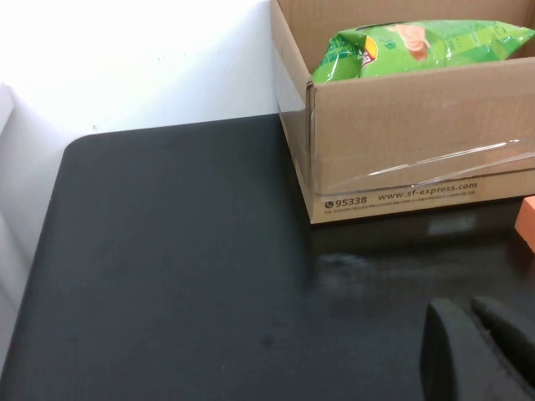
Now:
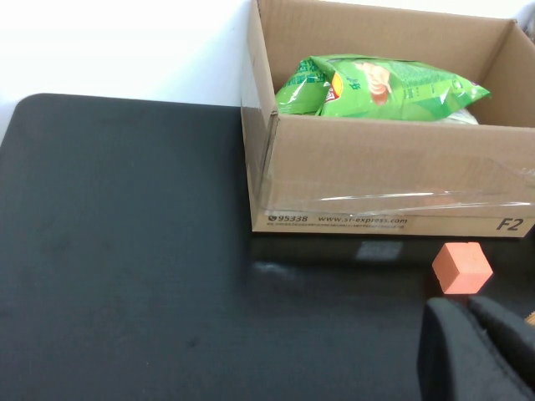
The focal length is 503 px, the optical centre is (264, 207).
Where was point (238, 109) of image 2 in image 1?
[277, 115]
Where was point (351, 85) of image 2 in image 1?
[386, 45]
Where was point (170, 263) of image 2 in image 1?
[231, 267]
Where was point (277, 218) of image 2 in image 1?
[334, 204]
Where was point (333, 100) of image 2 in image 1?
[370, 63]
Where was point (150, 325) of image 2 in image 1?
[219, 329]
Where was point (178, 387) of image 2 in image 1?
[258, 387]
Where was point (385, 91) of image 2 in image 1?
[424, 46]
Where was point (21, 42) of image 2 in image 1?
[59, 88]
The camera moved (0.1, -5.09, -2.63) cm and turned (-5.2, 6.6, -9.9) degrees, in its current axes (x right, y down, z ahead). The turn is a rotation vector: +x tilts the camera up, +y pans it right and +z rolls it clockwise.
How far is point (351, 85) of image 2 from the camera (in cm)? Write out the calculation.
Same point in image 1: (386, 45)
Lens distortion: small
With the camera's turn undone = (386, 45) rotated by (5.2, -6.6, 9.9) degrees = (359, 17)
Disparity in y = 17 - 85 = -68 px
Pixels from centre = 17 - 207 = -190 px
Depth = (focal length * move down - pixels from centre * move ahead) / disparity = (503 * (-5.09) - (-190) * (-2.63)) / (-68) = (-2560.27 - 499.7) / (-68) = -3059.97 / (-68) = 45.0 cm
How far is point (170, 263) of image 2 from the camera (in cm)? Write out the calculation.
Same point in image 1: (231, 267)
Lens distortion: small
With the camera's turn undone = (231, 267) rotated by (5.2, -6.6, 9.9) degrees = (167, 210)
Disparity in y = 210 - 263 = -53 px
Pixels from centre = 210 - 207 = 3 px
Depth = (focal length * move down - pixels from centre * move ahead) / disparity = (503 * (-5.09) - 3 * (-2.63)) / (-53) = (-2560.27 - (-7.89)) / (-53) = -2552.38 / (-53) = 48.2 cm
